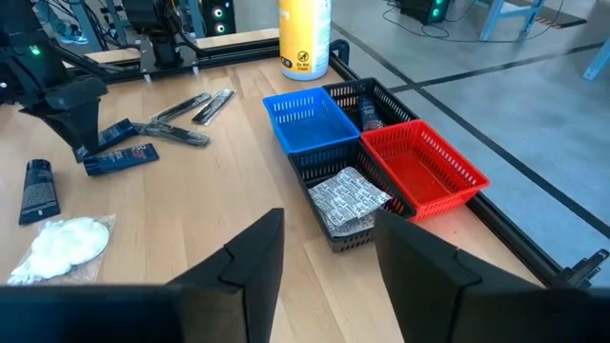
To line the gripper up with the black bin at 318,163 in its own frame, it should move 1.2 cm to the right and 9.7 cm down.
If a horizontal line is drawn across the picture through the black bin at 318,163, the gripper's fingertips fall below it.
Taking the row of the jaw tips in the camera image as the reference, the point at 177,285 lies below it.
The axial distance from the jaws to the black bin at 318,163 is 34.0 cm.
